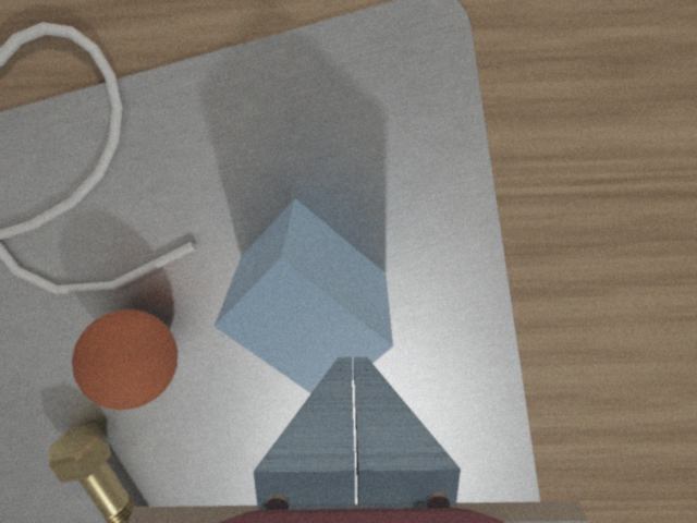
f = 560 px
From the lens, the block @ [306, 300] is about 7 inches away.
The camera's distance to the bolt @ [92, 470] comes out to 11 inches.
A straight line from the ball @ [124, 360] to the block @ [306, 300] would be 3 inches long.
Checking the surface at [576, 368] against the surface at [536, 178], the farther from the camera turns out to be the surface at [576, 368].
In camera coordinates, the ball @ [124, 360] has a depth of 9 inches.
The range from the camera to the surface at [68, 432] is 11 inches.
The surface at [47, 246] appears at a camera distance of 9 inches.
